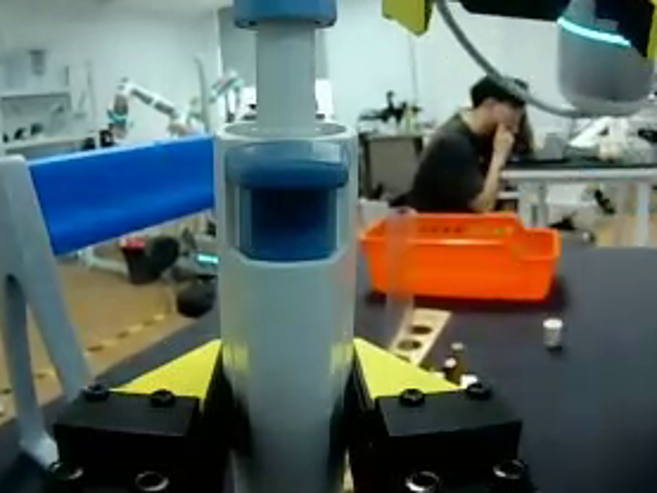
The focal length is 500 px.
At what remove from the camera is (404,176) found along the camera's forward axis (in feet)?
14.025

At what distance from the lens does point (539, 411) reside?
43.3 centimetres

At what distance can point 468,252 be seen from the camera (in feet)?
2.238

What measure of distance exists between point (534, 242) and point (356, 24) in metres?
5.362

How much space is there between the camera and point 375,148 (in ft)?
14.091

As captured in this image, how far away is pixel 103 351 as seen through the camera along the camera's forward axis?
2213 millimetres

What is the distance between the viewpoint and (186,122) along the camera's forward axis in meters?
2.945

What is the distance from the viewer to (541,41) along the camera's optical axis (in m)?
4.715

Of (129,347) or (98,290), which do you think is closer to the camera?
(129,347)

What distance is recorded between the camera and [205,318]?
708mm

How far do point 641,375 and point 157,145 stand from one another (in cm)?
52.4

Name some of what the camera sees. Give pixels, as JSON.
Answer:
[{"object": "pipette", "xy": [290, 254]}]

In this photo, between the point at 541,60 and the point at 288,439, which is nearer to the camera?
the point at 288,439

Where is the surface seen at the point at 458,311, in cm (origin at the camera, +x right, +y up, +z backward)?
(17.8, -9.3, -67.4)

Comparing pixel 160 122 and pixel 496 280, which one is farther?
pixel 160 122

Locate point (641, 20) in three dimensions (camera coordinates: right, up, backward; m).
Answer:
(0.165, 0.106, -0.203)

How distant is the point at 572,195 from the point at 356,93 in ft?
10.837

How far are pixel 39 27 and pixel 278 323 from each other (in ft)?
17.642
